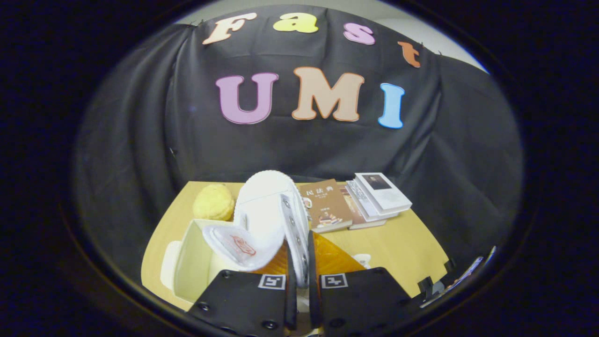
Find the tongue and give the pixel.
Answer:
(234, 243)

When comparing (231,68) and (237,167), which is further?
(237,167)

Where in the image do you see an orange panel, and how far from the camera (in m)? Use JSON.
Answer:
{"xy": [334, 257], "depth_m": 0.088}

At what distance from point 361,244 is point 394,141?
713 mm

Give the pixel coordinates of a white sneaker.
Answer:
(266, 210)

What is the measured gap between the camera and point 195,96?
0.536 meters

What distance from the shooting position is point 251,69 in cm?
51.3

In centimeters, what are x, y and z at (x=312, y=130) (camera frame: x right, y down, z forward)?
(5.3, -25.5, 74.2)

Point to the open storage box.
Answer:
[187,262]

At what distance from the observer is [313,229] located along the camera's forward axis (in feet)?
1.519

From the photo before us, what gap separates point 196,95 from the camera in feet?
1.751

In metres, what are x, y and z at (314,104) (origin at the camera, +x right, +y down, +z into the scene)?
(0.060, -0.388, 0.664)

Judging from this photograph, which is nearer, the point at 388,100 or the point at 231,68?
the point at 231,68

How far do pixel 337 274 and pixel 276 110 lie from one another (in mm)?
740

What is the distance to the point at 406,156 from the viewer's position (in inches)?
33.74

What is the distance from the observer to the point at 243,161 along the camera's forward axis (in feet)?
2.635

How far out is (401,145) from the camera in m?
0.794

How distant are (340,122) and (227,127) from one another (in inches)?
22.70

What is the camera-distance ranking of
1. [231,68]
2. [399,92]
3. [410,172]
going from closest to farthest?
[231,68] < [399,92] < [410,172]

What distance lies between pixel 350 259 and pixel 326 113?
29.27 inches

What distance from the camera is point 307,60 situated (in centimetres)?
51.6
